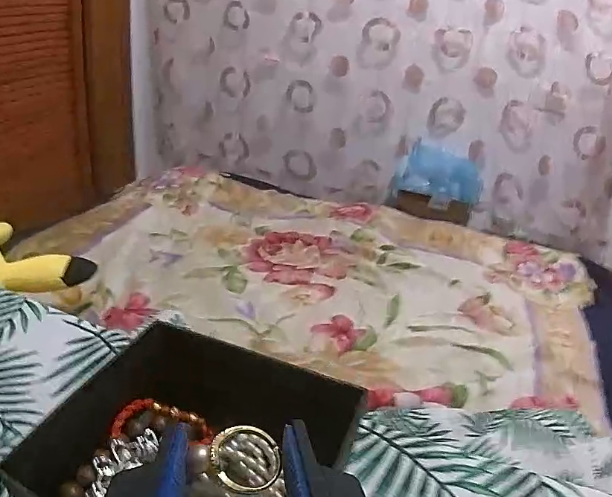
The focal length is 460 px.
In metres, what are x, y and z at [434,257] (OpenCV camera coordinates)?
(0.333, 0.015, 1.159)

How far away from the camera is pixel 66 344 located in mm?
306

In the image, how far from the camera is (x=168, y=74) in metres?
2.108

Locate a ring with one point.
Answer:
[245,454]

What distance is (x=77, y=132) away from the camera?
120.7 cm

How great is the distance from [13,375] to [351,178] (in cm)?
190.0

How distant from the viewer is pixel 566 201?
1.759 metres

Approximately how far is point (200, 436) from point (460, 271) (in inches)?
38.77

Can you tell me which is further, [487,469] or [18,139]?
[18,139]

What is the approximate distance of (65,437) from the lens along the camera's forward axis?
0.185m

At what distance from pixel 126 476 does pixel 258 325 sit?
0.742 m

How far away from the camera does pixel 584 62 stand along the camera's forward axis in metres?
1.538

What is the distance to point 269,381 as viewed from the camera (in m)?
0.230

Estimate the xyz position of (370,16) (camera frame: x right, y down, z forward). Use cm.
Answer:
(30.2, -99.3, 177.2)

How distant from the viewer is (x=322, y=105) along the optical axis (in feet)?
6.489

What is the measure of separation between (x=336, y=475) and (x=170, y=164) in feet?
7.791

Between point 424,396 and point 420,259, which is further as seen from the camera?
point 420,259

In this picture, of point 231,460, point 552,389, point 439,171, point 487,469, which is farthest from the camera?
point 439,171
